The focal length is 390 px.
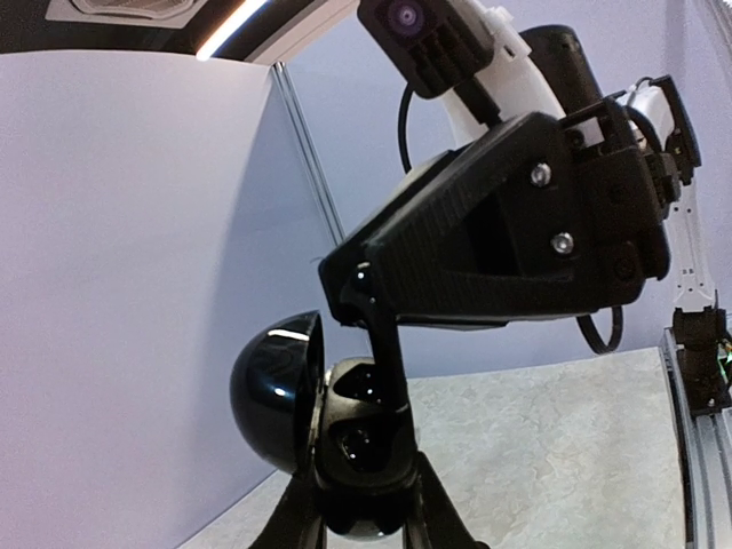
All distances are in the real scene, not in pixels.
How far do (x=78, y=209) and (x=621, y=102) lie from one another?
31.35 inches

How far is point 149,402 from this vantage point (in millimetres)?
574

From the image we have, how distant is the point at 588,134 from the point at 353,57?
920 millimetres

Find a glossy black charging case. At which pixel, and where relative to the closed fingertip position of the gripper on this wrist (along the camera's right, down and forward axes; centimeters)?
(364, 440), offset (0.0, -1.6, -1.5)

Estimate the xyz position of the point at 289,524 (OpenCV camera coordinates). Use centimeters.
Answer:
(-1.4, 4.8, 6.2)

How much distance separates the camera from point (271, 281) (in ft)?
2.80

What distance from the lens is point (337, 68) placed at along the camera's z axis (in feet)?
3.02

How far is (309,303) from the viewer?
36.61 inches

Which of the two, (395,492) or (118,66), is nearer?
(395,492)

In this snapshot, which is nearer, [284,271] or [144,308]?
[144,308]

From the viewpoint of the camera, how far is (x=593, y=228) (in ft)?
0.35

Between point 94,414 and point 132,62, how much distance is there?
68.9cm

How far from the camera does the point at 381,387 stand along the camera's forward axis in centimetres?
8.9

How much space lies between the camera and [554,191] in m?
0.10

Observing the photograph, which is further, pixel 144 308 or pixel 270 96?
pixel 270 96

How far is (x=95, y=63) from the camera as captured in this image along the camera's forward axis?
1.886 ft

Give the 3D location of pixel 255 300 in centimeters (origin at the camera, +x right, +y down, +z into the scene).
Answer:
(-22.7, 6.6, 80.7)

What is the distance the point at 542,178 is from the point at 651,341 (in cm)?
80.8
